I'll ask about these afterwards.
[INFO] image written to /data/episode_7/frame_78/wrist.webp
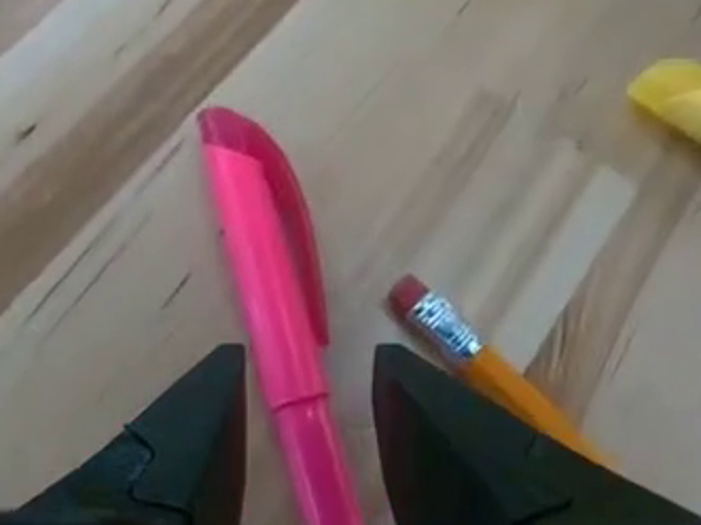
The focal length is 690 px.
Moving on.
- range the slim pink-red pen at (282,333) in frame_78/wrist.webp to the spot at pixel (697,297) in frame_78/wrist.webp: 3 inches
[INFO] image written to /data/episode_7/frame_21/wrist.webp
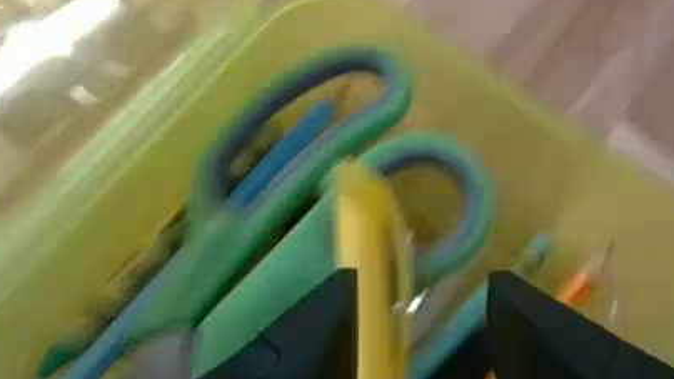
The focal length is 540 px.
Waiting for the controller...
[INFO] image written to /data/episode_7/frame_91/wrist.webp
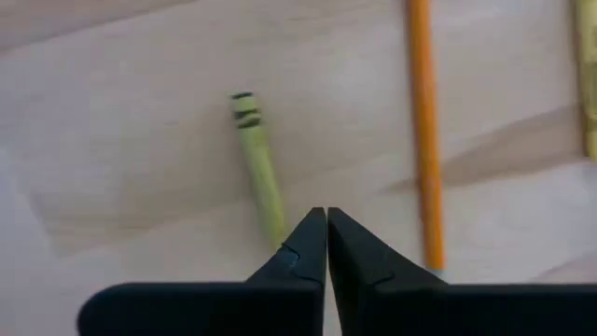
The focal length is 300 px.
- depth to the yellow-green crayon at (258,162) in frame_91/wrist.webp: 5 inches
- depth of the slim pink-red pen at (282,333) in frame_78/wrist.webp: 5 inches
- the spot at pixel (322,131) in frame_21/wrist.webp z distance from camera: 6 inches
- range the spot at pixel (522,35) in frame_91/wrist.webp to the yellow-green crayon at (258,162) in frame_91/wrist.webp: 5 inches
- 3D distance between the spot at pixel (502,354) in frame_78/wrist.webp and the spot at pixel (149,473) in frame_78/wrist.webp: 4 inches
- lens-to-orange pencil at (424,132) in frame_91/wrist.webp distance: 5 inches
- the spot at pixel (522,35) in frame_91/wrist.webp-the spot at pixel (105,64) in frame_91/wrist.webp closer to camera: the spot at pixel (105,64) in frame_91/wrist.webp
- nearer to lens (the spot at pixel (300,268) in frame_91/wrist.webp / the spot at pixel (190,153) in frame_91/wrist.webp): the spot at pixel (300,268) in frame_91/wrist.webp
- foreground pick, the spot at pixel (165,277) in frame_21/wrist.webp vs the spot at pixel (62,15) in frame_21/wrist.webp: the spot at pixel (165,277) in frame_21/wrist.webp
